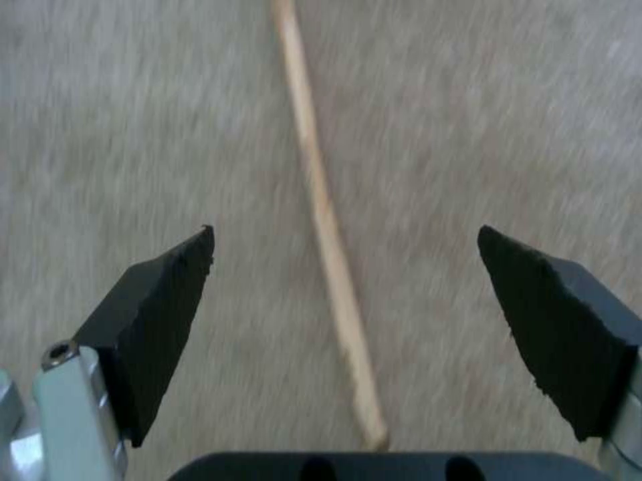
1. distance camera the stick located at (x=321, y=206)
19.2 cm
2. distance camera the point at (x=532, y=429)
17.6 cm
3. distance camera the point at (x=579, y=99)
21.6 cm
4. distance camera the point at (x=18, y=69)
22.1 cm
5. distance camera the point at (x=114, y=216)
20.1 cm
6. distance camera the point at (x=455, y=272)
19.3 cm
